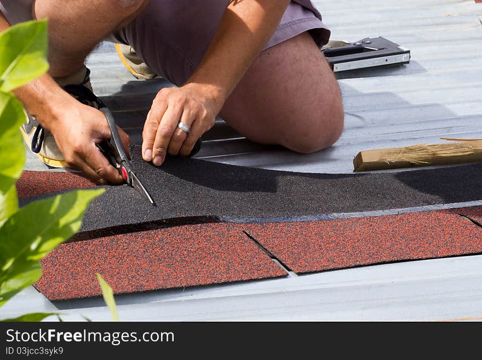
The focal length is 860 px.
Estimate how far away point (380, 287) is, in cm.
110.6
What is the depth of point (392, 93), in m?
1.743
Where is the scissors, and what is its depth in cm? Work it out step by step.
Location: (120, 156)
Opposite edges: (99, 109), (153, 204)
Size in the image = √((153 − 99)² + (204 − 109)²) = 109 px
Physical size ≈ 16.4 cm
Depth = focal length × physical size ÷ size in the image = 860 × 16.4 ÷ 109 = 129.4 cm
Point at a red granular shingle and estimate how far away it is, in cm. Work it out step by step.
Location: (154, 261)
Opposite edges: (42, 269), (263, 252)
Size in the image = √((263 − 42)² + (269 − 252)²) = 222 px
Physical size ≈ 29.6 cm
Depth = focal length × physical size ÷ size in the image = 860 × 29.6 ÷ 222 = 114.7 cm
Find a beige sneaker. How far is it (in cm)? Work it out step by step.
Location: (45, 136)
Opposite edges: (36, 154), (89, 70)
Size in the image = √((89 − 36)² + (154 − 70)²) = 99 px
Physical size ≈ 16.8 cm
Depth = focal length × physical size ÷ size in the image = 860 × 16.8 ÷ 99 = 145.9 cm
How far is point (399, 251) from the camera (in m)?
1.175
